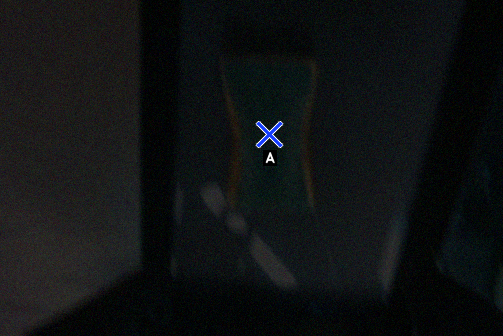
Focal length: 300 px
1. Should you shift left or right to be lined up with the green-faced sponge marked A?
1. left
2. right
1.
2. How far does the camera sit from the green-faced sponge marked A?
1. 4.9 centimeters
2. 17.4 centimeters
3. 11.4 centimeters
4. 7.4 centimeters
2.
